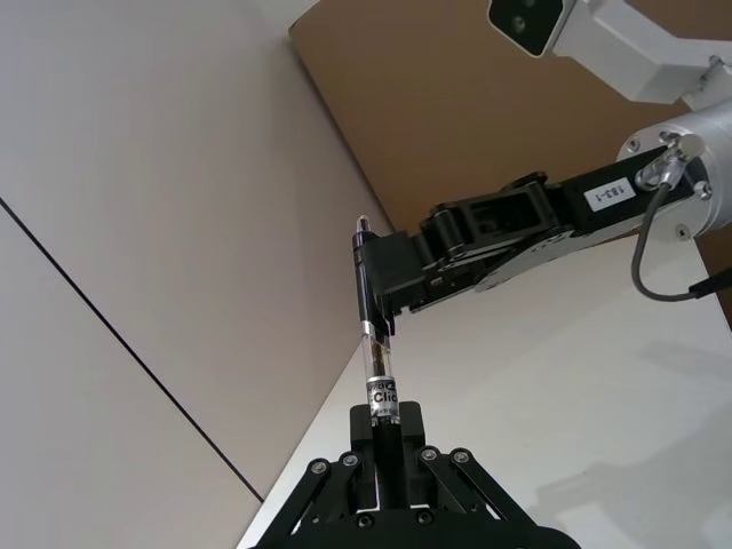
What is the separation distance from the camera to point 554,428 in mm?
443

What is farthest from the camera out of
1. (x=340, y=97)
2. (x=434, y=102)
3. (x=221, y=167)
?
(x=340, y=97)

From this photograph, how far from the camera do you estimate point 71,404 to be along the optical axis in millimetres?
418

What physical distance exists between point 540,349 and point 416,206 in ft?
1.326

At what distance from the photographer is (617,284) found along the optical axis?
61.2cm

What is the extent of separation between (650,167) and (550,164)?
1.947 feet

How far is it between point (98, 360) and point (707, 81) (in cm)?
52.7

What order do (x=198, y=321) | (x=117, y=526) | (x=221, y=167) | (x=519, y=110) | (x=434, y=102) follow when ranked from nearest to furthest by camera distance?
(x=117, y=526), (x=198, y=321), (x=221, y=167), (x=519, y=110), (x=434, y=102)

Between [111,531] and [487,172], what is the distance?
70.9 cm

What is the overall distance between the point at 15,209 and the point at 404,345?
0.511m

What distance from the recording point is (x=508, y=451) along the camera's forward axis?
44.2cm

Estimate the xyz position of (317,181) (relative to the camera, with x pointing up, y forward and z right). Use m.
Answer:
(0.155, 0.807, -0.090)

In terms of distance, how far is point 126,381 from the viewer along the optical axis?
46.3cm

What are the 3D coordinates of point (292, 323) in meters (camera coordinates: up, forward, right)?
(-0.082, 0.674, -0.113)

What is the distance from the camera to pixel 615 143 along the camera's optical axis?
0.677 metres

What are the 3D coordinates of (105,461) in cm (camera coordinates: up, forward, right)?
(-18.6, 42.9, -25.2)

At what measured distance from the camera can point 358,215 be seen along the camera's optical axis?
2.924 feet

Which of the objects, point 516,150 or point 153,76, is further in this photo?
point 516,150

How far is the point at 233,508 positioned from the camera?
20.60 inches

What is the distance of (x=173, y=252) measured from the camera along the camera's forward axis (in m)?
0.542

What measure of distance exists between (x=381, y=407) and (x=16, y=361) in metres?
0.393

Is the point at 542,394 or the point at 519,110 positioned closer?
the point at 542,394

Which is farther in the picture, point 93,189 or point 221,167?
point 221,167
